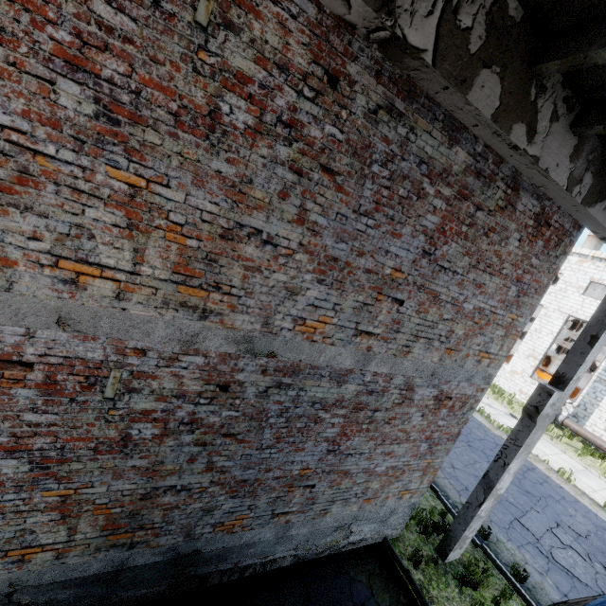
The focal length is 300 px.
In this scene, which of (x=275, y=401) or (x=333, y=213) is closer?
(x=333, y=213)

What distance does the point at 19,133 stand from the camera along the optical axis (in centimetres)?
219

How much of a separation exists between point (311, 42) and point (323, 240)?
179cm

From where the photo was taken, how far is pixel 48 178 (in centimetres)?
234

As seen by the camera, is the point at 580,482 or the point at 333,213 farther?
the point at 580,482

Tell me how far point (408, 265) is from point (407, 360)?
1664 millimetres

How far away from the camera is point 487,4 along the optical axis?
242 centimetres

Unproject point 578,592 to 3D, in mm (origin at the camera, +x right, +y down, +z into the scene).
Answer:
(7121, 7488, 7844)

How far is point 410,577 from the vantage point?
642 centimetres

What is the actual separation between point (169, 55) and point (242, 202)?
47.5 inches

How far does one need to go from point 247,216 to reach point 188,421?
2.56 metres

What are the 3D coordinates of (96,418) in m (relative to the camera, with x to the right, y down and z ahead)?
(-2.20, 1.23, 3.22)

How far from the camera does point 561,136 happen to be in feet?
10.9

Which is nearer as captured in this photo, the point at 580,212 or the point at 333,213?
the point at 333,213

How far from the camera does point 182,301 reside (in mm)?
3115

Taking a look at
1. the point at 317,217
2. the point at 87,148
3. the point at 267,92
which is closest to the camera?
the point at 87,148

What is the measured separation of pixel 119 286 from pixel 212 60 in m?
2.10

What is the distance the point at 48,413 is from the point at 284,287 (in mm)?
2689

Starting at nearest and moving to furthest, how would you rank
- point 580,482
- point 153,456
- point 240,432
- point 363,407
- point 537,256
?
point 153,456, point 240,432, point 363,407, point 537,256, point 580,482

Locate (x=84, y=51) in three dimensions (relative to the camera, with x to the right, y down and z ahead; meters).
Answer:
(-1.56, -1.79, 2.16)

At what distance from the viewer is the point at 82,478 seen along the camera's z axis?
3.43 m

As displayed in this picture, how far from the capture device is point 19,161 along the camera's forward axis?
2.24 m

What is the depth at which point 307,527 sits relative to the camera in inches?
222
